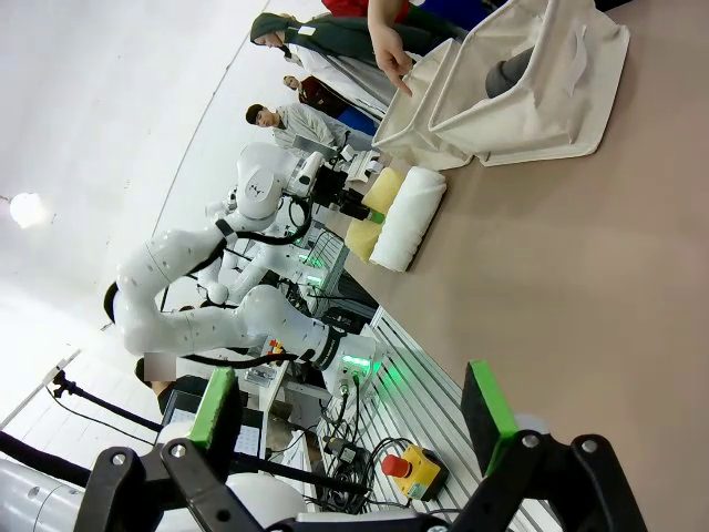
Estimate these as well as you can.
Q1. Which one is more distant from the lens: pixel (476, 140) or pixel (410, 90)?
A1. Pixel (410, 90).

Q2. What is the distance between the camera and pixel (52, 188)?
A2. 3.64 m.

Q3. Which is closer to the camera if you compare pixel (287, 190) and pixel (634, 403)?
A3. Pixel (634, 403).

